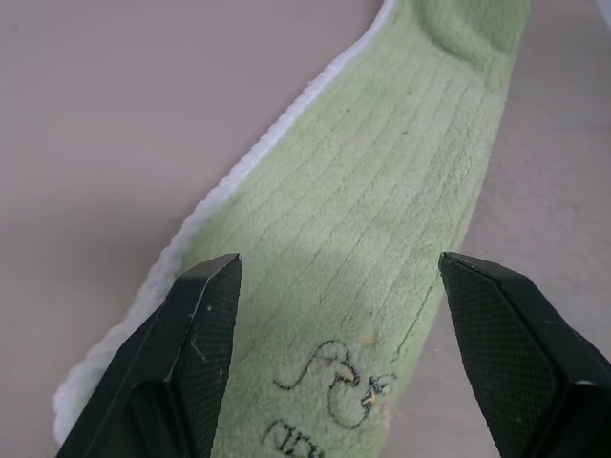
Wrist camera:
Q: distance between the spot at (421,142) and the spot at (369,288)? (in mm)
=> 98 mm
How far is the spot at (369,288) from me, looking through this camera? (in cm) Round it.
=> 15 cm
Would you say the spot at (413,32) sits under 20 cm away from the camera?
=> Nope
